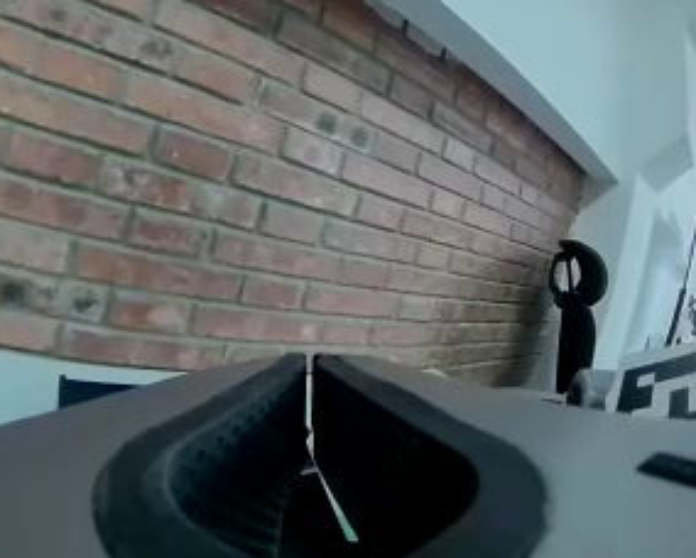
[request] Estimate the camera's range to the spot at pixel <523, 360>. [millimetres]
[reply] Close to 1311mm.
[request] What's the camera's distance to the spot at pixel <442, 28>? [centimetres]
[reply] I'd say 53.3cm.
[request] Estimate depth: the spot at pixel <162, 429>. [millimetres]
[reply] Around 72mm.
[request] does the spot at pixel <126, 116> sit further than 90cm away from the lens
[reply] no
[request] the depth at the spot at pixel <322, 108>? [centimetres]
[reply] 54.6cm, roughly.
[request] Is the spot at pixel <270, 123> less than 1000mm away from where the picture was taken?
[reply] yes
